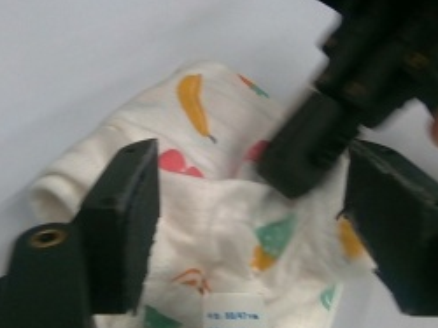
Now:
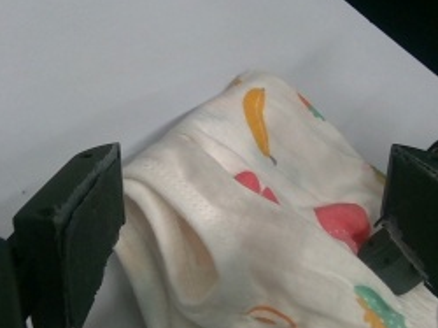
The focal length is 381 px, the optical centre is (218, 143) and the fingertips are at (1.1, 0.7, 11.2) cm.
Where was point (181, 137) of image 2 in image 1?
[106, 128]
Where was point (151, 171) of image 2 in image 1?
[70, 162]
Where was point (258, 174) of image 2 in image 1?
[185, 152]
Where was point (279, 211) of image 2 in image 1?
[203, 184]
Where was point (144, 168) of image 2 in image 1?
[64, 161]
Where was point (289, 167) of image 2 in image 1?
[230, 143]
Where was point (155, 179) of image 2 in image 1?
[72, 169]
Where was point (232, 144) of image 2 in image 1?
[163, 129]
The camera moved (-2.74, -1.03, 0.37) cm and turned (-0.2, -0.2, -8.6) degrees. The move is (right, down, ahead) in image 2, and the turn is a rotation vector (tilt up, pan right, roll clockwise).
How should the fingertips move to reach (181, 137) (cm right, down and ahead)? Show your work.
Match in image 1: (106, 128)
Lens distortion: small
Without the rotation = (106, 128) rotated by (0.2, 0.2, 8.6) degrees = (111, 110)
Disparity in x = 111 - 181 = -70 px
Pixels from centre = 111 - 218 = -107 px
Depth = (focal length × move right - pixels from centre × move ahead) / disparity = (381 × (-2.74) - (-107) × 0.37) / (-70) = (-1043.94 - (-39.59)) / (-70) = -1004.35 / (-70) = 14.3 cm
Right of the camera = (x - centre x) × depth / focal length = (181 - 218) × 14.3 / 381 = -1.4 cm
Down from the camera = (y - centre y) × depth / focal length = (137 - 143) × 14.3 / 381 = -0.2 cm
Offset = (right, down, depth) - fingertips = (-1.4, -0.2, 14.3) - (1.1, 0.7, 11.2) = (-2.5, -0.9, 3.1) cm
Between the fingers? no
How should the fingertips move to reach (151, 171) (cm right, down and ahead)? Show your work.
Match in image 1: (70, 162)
Lens distortion: small
Without the rotation = (70, 162) rotated by (0.2, 0.2, 8.6) degrees = (70, 138)
Disparity in x = 70 - 151 = -81 px
Pixels from centre = 70 - 218 = -148 px
Depth = (focal length × move right - pixels from centre × move ahead) / disparity = (381 × (-2.74) - (-148) × 0.37) / (-81) = (-1043.94 - (-54.76)) / (-81) = -989.18 / (-81) = 12.2 cm
Right of the camera = (x - centre x) × depth / focal length = (151 - 218) × 12.2 / 381 = -2.1 cm
Down from the camera = (y - centre y) × depth / focal length = (171 - 143) × 12.2 / 381 = 0.9 cm
Offset = (right, down, depth) - fingertips = (-2.1, 0.9, 12.2) - (1.1, 0.7, 11.2) = (-3.2, 0.2, 1.0) cm
Between the fingers? maybe
